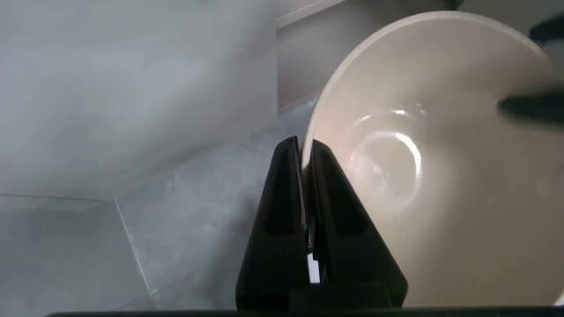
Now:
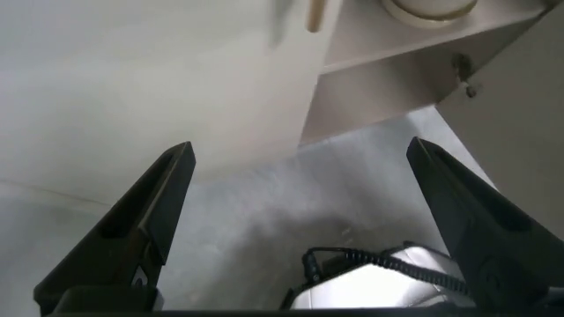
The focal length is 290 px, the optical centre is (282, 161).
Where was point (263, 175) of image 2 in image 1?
[249, 147]
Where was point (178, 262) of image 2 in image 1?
[176, 246]
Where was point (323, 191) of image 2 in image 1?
hidden
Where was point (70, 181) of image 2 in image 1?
[29, 183]
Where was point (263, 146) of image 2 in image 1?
[237, 117]
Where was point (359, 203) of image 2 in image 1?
hidden
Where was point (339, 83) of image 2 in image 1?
[314, 37]
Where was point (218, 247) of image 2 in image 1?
[213, 226]
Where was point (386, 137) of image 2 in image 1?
hidden
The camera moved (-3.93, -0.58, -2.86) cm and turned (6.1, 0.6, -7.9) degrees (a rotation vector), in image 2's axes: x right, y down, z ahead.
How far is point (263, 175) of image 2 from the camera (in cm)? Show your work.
Match in image 1: (249, 147)
Lens distortion: small
Corrected for the turn = (249, 147) rotated by (-6.1, -0.6, 7.9) degrees = (246, 173)
Parallax in x = 246 - 263 = -17 px
Pixels from centre = 246 - 282 = -36 px
Depth = (focal length · move right - pixels from centre · move ahead) / parallax = (290 · (-3.93) - (-36) · (-2.86)) / (-17) = (-1139.7 - 102.96) / (-17) = -1242.66 / (-17) = 73.1 cm
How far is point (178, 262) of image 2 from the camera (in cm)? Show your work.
Match in image 1: (176, 246)
Lens distortion: small
Corrected for the turn = (176, 246) rotated by (-6.1, -0.6, 7.9) degrees = (155, 265)
Parallax in x = 155 - 178 = -23 px
Pixels from centre = 155 - 282 = -127 px
Depth = (focal length · move right - pixels from centre · move ahead) / parallax = (290 · (-3.93) - (-127) · (-2.86)) / (-23) = (-1139.7 - 363.22) / (-23) = -1502.92 / (-23) = 65.3 cm
